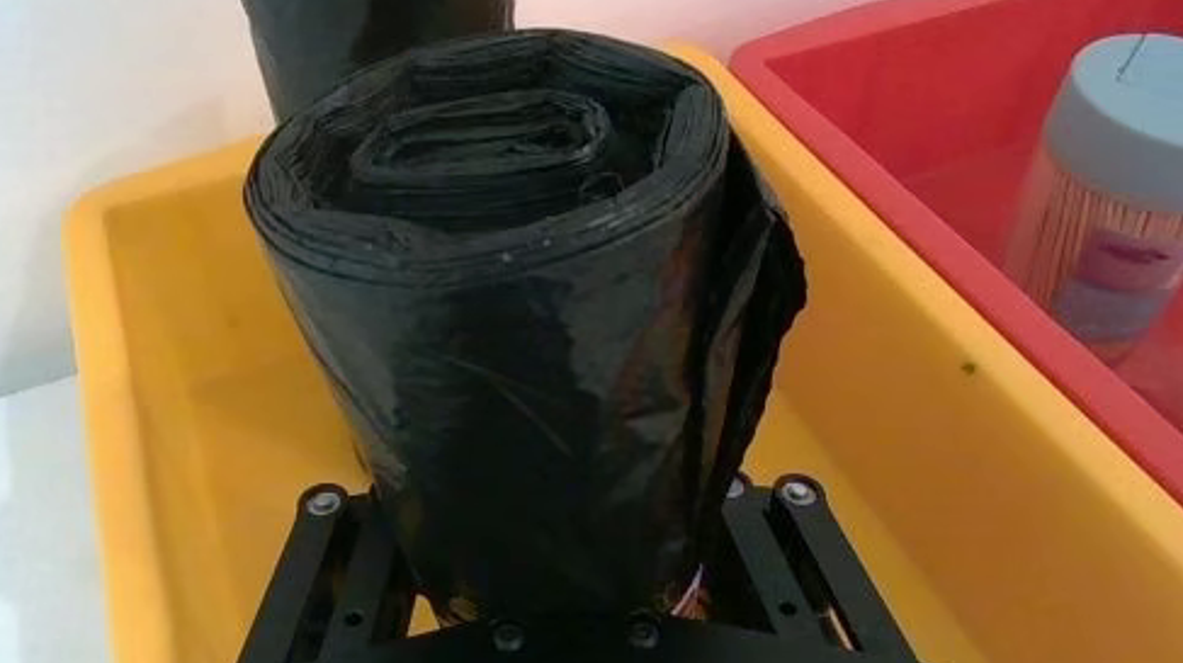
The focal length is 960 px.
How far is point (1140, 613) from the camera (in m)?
0.171
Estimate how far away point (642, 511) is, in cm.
11.3
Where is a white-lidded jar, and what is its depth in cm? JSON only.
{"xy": [1167, 125], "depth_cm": 22.4}
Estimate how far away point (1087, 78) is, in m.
0.237
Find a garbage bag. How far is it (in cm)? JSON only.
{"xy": [530, 246], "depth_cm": 8.3}
